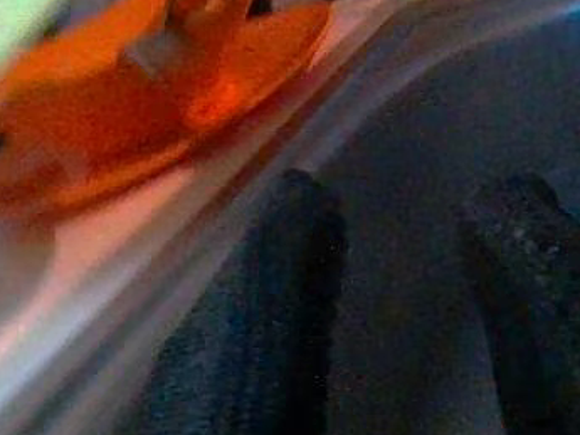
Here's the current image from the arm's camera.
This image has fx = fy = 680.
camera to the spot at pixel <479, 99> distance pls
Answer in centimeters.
32.3 cm.
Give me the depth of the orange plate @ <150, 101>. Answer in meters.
0.329 m.
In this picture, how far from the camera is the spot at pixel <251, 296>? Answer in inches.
2.9 in.
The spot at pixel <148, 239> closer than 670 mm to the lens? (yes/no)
Yes.
